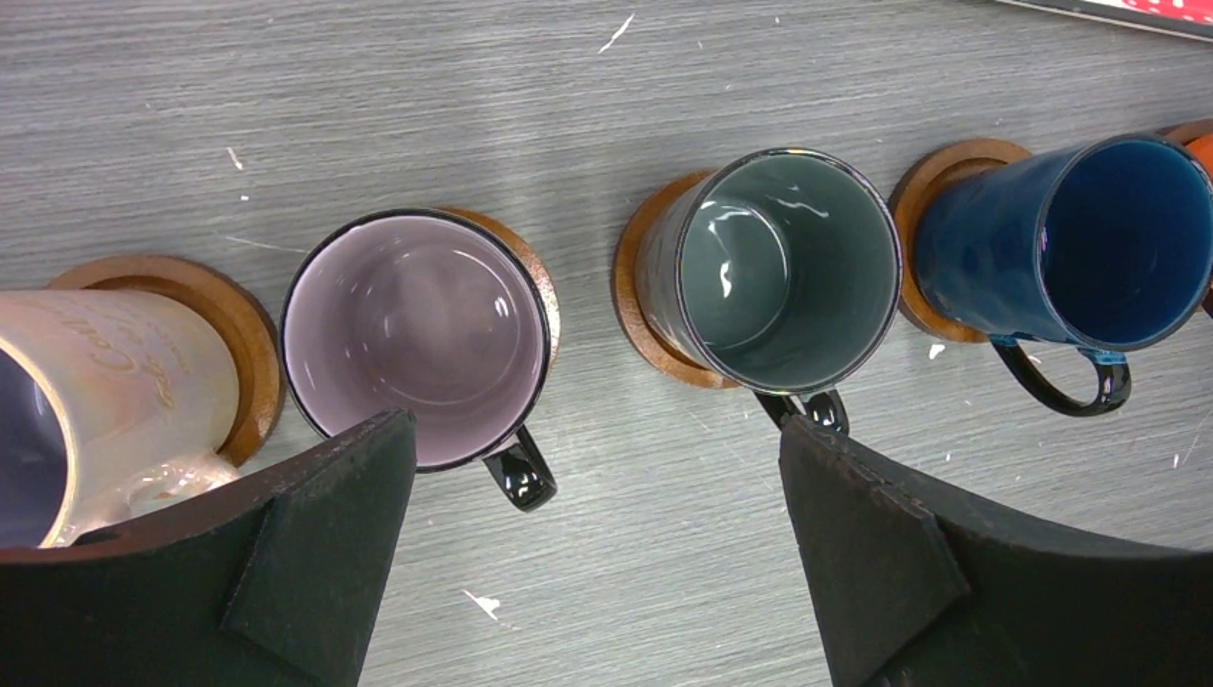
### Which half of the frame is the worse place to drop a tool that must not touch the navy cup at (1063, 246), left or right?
right

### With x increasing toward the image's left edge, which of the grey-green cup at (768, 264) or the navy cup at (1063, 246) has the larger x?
the grey-green cup

